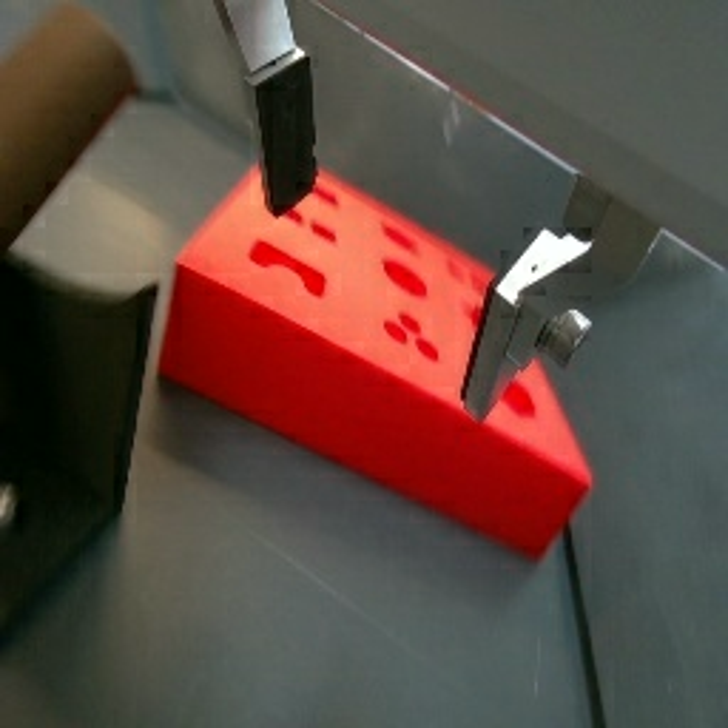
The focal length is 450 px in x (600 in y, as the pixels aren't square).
Query: How far does the spot at x=436, y=334 lie from the point of view of this shot?
Result: ~10.8 in
Query: Report the depth value at the spot at x=530, y=408.
Result: ~10.7 in
Query: depth from camera for the spot at x=237, y=183
Result: ~17.5 in
Query: Depth estimate for the spot at x=21, y=427, please.
Result: ~6.4 in
Query: Between the spot at x=317, y=678 and the spot at x=536, y=541, which is further from where the shot was taken?
Result: the spot at x=536, y=541
Query: Check: the spot at x=260, y=231 nearer than 8 in to camera? Return a boolean.
Result: false
Query: Between the spot at x=317, y=678 and the spot at x=530, y=408, what's the distance?
Result: ~7.0 in
